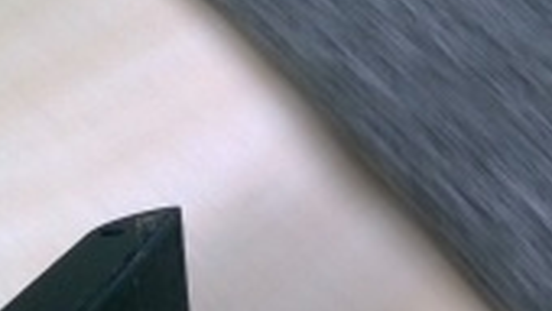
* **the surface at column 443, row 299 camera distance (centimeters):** 13.5
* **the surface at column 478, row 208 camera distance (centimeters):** 14.3
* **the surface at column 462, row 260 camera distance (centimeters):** 13.9
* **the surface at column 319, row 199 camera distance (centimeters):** 14.7
